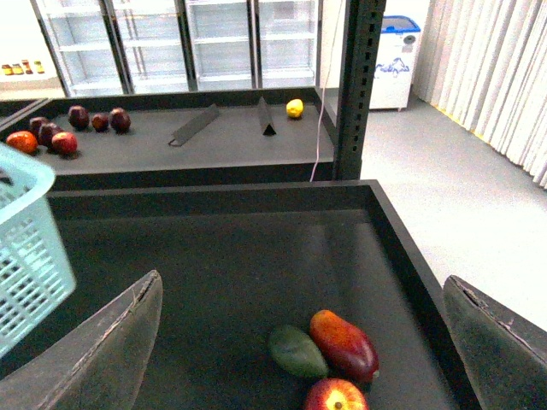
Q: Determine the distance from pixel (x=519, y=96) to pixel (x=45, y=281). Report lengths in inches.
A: 117.7 in
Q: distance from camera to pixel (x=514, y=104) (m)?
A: 2.449 m
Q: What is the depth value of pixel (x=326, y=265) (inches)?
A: 27.2 in
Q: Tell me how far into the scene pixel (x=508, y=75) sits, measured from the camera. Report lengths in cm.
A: 249.0 cm
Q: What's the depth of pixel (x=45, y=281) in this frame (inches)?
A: 16.6 in
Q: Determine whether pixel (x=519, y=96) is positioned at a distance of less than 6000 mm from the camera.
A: yes
